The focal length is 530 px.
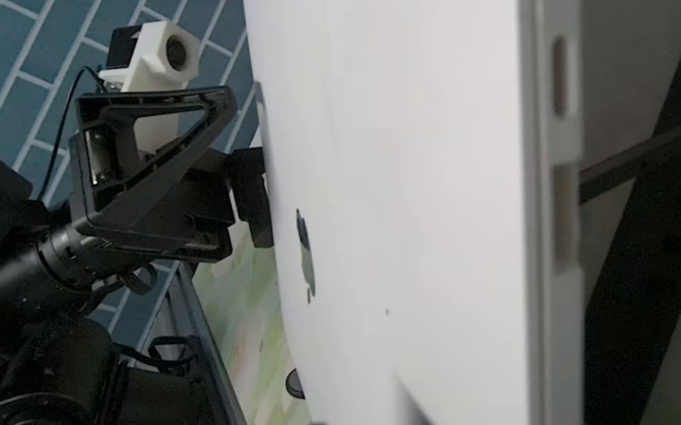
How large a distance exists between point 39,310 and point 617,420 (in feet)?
1.10

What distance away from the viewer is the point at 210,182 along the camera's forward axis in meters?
0.34

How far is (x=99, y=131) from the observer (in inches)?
10.71

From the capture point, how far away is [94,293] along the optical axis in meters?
0.36

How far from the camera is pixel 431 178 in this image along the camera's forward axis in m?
0.08

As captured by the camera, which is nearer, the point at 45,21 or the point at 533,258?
the point at 533,258

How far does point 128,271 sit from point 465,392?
0.29 m

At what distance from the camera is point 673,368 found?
6.07 inches

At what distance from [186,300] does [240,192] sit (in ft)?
1.13

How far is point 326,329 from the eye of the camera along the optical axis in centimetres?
18.7

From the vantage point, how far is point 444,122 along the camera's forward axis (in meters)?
0.07

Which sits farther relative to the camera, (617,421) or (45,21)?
(45,21)

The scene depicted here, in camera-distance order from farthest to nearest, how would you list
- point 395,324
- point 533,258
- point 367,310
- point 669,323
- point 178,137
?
point 178,137 > point 669,323 > point 367,310 > point 395,324 > point 533,258

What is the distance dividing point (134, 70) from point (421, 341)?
0.799 ft

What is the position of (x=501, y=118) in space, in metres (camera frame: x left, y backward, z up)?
(-0.018, -0.058, 0.010)

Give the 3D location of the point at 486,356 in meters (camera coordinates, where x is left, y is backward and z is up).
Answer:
(-0.020, -0.072, -0.018)

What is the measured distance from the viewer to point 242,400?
16.94 inches

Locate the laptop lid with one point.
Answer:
(402,139)
